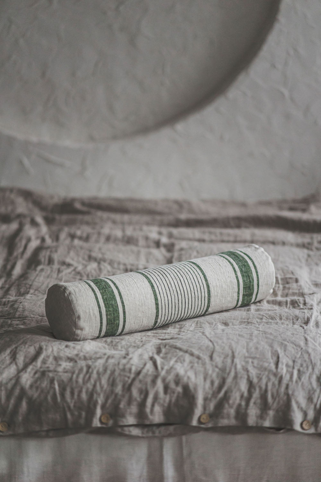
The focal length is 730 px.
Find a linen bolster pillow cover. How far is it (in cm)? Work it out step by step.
Position in the image: (159, 294)
Edge pixels: (47, 317), (273, 271)
Apparent span = √((273 - 47)² + (317 - 271)²) = 231 px
True span ≈ 39.0 cm
Distance from the camera = focal length × true span / apparent span = 730 × 39.0 / 231 = 123.2 cm
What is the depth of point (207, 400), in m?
1.112
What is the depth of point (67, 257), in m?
1.630
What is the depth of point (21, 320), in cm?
128.9
